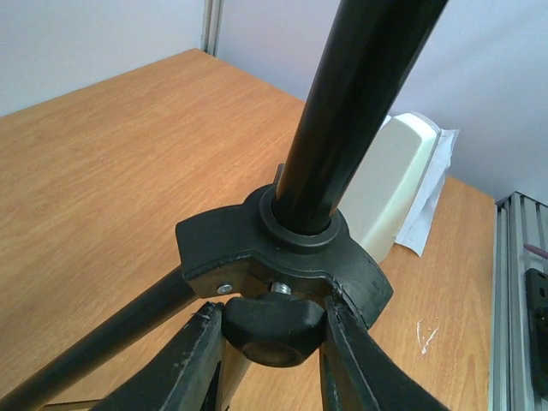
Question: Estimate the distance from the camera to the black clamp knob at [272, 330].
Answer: 8.2 cm.

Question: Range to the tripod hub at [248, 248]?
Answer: 9.7 cm.

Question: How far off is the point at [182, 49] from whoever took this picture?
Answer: 72.1 cm.

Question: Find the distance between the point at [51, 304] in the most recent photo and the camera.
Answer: 31.1 cm.

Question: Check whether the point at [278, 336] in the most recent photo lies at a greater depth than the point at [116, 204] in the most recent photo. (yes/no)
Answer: No.

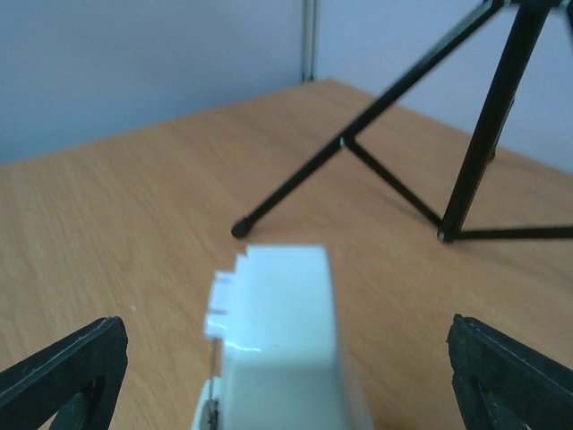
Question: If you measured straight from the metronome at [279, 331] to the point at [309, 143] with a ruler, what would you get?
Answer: 50.1 cm.

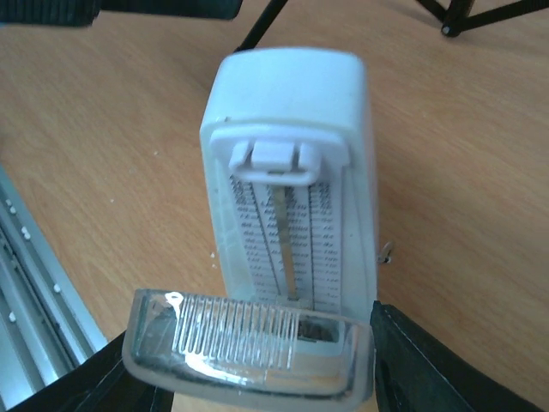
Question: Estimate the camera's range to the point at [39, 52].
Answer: 43.5 cm.

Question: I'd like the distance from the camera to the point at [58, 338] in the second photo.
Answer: 29.8 cm.

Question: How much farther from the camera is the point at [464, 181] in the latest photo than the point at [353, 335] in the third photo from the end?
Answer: 20.5 cm.

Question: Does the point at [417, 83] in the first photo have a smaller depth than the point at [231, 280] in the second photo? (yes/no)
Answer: No.

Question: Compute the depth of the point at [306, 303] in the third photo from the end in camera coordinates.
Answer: 8.6 cm.

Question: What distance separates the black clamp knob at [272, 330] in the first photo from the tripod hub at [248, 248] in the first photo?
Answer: 2.4 cm.

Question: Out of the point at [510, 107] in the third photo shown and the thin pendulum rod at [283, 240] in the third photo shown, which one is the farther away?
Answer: The point at [510, 107] in the third photo shown.

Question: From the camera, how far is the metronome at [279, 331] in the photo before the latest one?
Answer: 8.3 cm.

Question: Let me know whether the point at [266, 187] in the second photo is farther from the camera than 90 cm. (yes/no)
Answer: No.

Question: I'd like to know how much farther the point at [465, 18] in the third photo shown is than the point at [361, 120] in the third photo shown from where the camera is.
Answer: 22.9 cm.

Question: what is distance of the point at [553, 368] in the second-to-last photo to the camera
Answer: 6.4 cm.

